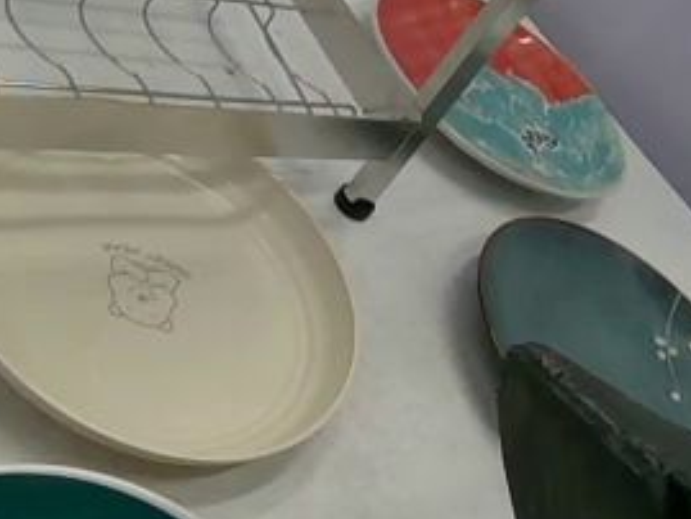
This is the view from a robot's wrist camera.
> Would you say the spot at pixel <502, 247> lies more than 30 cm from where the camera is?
yes
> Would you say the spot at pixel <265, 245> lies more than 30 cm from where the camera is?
yes
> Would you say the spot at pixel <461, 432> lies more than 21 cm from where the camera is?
yes
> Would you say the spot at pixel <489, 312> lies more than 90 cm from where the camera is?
no
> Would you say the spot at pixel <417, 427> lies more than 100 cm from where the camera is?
no
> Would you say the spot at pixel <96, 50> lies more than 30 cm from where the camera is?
yes
